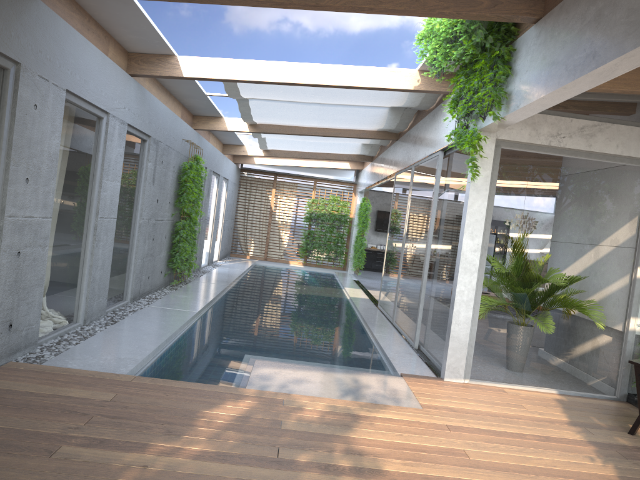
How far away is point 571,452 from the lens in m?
4.30

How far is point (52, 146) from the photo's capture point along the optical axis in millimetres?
5079

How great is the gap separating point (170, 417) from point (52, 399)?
0.89 m

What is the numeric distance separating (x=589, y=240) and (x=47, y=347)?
573 cm

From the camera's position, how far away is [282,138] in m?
12.7

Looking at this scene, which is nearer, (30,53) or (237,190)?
(30,53)

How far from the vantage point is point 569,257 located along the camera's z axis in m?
6.04

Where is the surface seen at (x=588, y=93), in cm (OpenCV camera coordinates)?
(288, -157, 594)

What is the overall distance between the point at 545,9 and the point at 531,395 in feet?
12.3

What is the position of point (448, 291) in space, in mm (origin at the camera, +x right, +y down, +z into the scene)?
(1527, 613, 6591)

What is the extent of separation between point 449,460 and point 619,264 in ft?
11.5

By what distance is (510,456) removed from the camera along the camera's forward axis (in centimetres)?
405

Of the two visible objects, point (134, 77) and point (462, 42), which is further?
point (134, 77)

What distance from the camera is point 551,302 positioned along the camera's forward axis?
6051 millimetres

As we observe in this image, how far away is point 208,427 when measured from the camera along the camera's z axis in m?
3.88

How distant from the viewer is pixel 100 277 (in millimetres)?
6745

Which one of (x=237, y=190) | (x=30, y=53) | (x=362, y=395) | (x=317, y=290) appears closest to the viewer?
(x=30, y=53)

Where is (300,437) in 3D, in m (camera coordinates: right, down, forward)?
(-0.14, 1.39, 3.90)

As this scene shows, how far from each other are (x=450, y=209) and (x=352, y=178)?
1255 centimetres

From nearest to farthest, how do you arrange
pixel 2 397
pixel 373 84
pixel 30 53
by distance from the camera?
pixel 2 397 < pixel 30 53 < pixel 373 84

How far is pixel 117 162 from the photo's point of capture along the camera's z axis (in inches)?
270

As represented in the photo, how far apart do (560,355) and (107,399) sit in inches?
183
